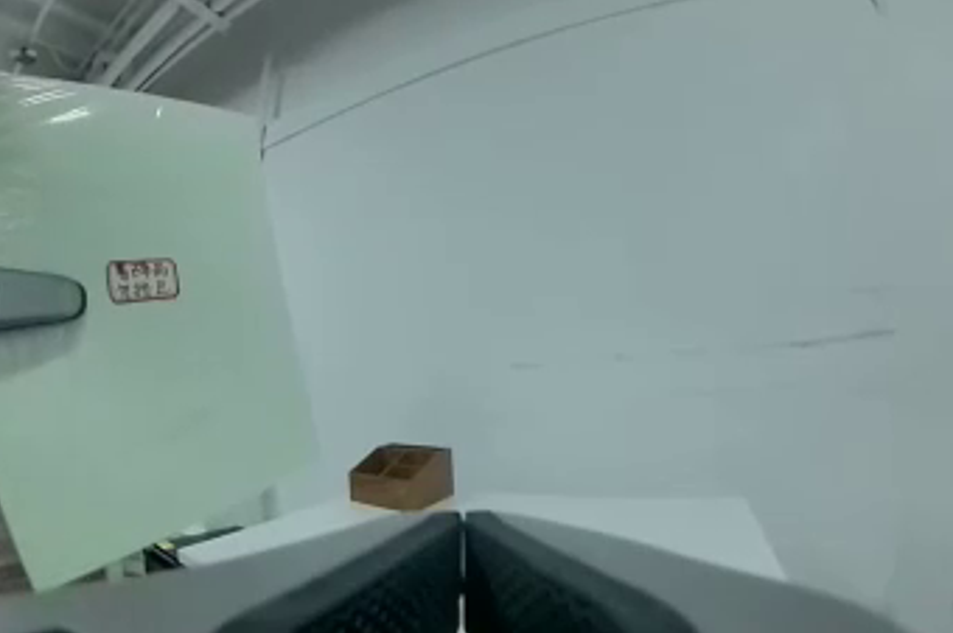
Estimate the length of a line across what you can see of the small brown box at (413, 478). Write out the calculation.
True size ~ 23.6 cm
Endpoints: (351, 478), (452, 478)
Apparent size = 452 - 351 = 101 px
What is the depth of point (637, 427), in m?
1.025
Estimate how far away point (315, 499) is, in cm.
150.5
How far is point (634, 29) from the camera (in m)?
1.132
